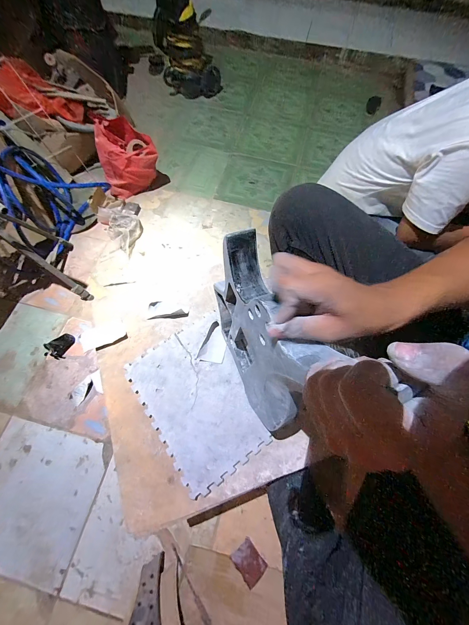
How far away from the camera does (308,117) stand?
5.065 feet

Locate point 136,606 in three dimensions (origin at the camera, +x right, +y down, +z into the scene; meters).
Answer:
(-0.260, 0.782, 0.637)

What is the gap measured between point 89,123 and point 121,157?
0.280 meters

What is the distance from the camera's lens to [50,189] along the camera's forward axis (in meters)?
0.963

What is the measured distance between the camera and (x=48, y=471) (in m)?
0.811

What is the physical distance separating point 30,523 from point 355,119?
2.587 metres

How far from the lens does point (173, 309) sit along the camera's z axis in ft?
3.402

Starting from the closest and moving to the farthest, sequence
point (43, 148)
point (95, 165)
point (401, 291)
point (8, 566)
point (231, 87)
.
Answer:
point (401, 291) → point (8, 566) → point (43, 148) → point (95, 165) → point (231, 87)

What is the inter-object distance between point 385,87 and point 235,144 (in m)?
1.045

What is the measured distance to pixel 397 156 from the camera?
65.0cm

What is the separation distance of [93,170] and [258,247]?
96.5cm

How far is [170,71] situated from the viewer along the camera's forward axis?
1481mm

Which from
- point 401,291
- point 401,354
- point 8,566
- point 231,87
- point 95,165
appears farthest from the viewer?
point 231,87

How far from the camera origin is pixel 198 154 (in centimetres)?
141.7

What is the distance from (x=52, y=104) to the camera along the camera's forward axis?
1095 mm

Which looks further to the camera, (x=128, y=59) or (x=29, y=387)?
(x=128, y=59)

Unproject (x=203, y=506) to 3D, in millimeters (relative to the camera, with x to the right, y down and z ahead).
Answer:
(-59, 367, 452)

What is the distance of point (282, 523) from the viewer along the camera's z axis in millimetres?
452

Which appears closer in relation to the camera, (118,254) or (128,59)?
(118,254)

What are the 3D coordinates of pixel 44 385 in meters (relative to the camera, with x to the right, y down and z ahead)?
(-0.716, 0.274, 0.902)

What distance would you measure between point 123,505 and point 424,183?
999 millimetres

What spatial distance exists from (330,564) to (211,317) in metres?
0.464
